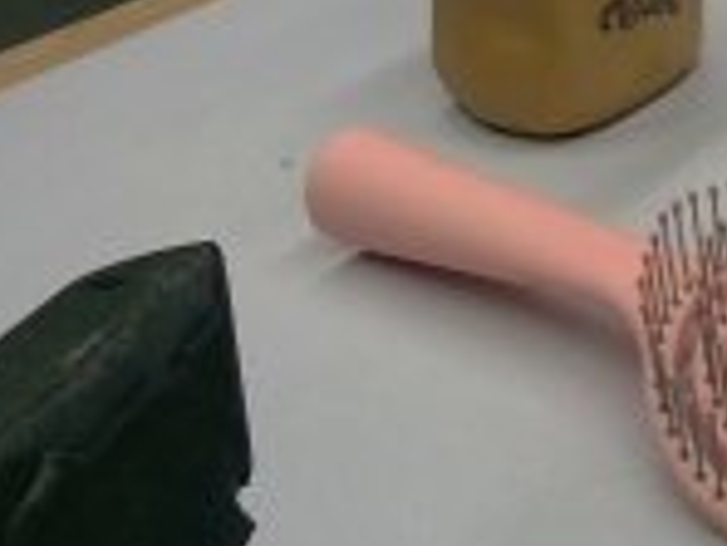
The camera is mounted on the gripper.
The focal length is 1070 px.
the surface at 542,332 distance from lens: 0.241 metres.
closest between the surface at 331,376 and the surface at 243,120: The surface at 331,376.
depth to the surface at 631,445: 0.205 metres.
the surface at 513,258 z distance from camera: 0.241 metres.
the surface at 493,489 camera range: 0.205 metres.
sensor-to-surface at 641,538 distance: 0.185 metres.
